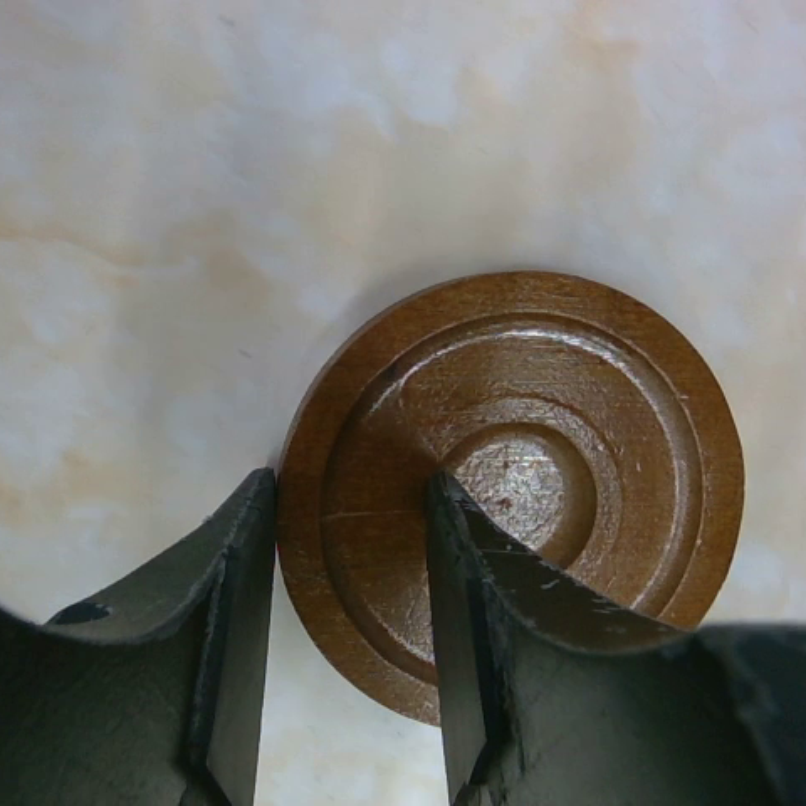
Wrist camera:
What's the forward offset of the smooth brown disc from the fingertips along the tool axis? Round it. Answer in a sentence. It's 1 centimeter.
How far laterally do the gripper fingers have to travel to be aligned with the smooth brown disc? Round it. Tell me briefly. 5 centimeters to the right, more or less.
